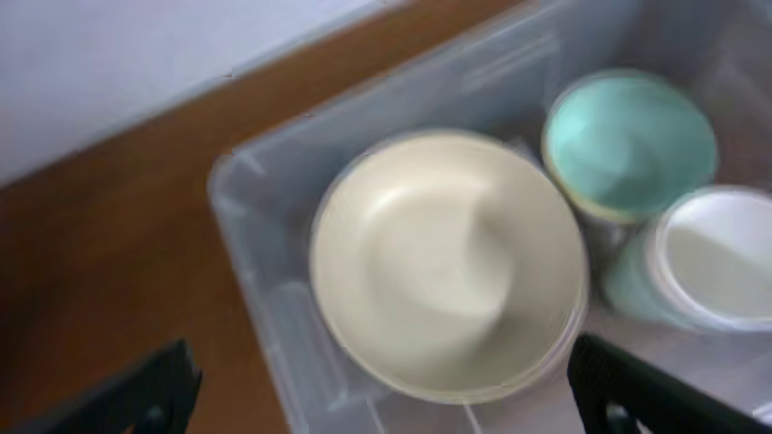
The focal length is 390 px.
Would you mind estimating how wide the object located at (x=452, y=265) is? Best guess: 20.4 cm.
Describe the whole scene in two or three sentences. A clear plastic bin holds a large cream round dish, with two smaller pale green, cup-like containers to its right. The bin rests on a brown surface, with a pale area beyond it at the top left. Dark gripper fingers show at the bottom edge of the slightly blurry view.
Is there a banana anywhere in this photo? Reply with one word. No
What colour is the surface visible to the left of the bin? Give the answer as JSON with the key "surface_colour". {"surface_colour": "brown"}
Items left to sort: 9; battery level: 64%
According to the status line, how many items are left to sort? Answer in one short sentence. There are 9 items left to sort.
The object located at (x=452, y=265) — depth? Around 34.0 cm.
